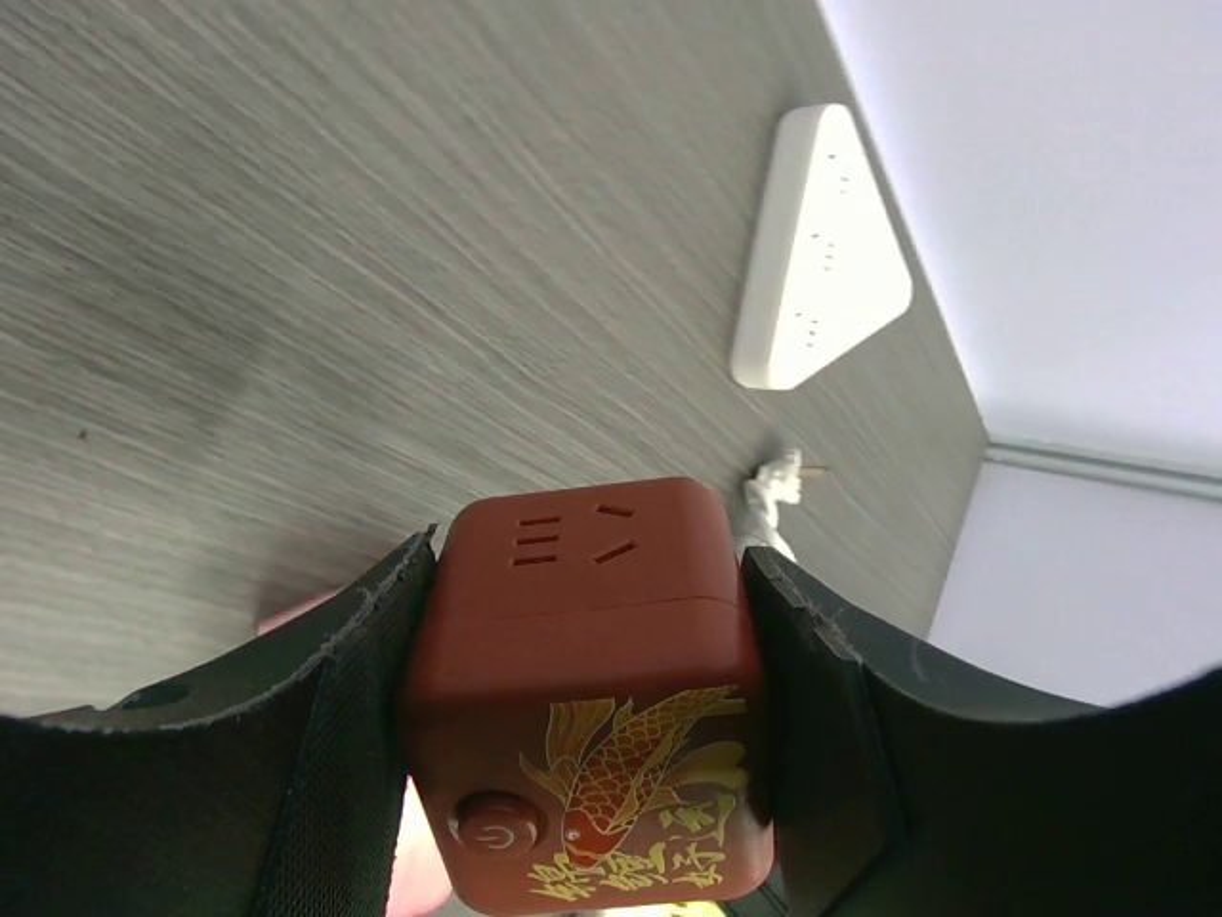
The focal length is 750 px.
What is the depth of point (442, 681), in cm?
10.5
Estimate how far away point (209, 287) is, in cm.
20.1
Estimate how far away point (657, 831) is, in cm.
11.3
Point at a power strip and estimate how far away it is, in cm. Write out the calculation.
Pixel: (829, 281)
Edge pixels: (810, 375), (860, 137)
Span in pixels = sqrt((860 - 810)^2 + (375 - 137)^2) = 243 px
Actual span ≈ 12.9 cm
Distance from the camera = focal length * actual span / span in pixels = 750 * 12.9 / 243 = 39.8 cm
